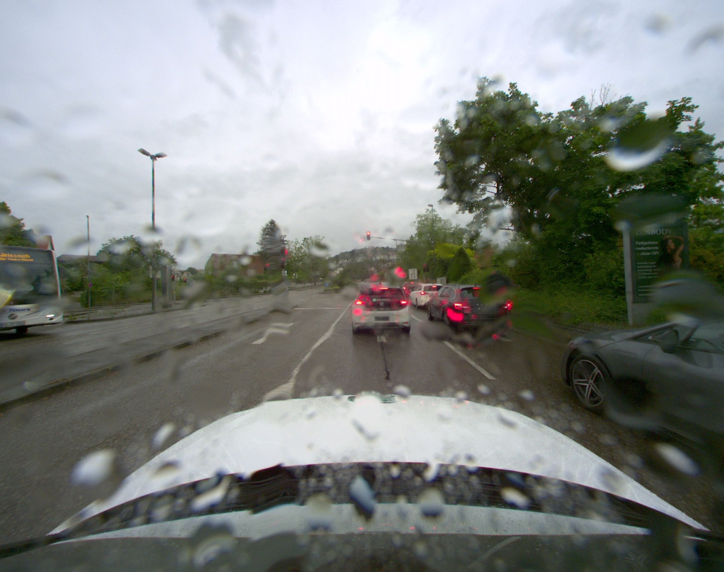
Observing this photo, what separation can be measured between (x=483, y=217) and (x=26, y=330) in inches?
807

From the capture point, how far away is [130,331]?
10.6m

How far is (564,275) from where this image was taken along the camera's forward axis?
1098 cm

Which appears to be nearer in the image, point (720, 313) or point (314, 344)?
point (720, 313)

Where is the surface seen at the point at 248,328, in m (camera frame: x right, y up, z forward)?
(-3.95, -1.45, 10.35)

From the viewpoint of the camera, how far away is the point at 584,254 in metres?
10.5

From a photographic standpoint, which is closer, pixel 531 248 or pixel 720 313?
pixel 720 313

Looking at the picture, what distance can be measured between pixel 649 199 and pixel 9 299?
73.4ft

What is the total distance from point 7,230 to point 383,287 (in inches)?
1698

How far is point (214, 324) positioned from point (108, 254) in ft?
254

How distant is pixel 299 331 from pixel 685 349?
855cm

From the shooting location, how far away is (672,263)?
711 centimetres

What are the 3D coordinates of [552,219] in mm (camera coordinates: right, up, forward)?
(8828, 3013, 13352)

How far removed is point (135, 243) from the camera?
6990 centimetres

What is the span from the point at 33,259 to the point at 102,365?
8.56 metres

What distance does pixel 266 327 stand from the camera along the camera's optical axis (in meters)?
10.6

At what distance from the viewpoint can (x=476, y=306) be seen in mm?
7799

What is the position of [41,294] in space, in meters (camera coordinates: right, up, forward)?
(-10.96, -0.29, 10.25)

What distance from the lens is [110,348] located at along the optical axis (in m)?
6.72

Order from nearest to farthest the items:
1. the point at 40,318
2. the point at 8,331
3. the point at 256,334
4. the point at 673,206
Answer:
the point at 256,334, the point at 8,331, the point at 40,318, the point at 673,206

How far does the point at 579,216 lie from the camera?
9693 millimetres

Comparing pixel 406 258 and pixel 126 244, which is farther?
pixel 126 244

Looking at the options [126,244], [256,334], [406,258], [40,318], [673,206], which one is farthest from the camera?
[126,244]
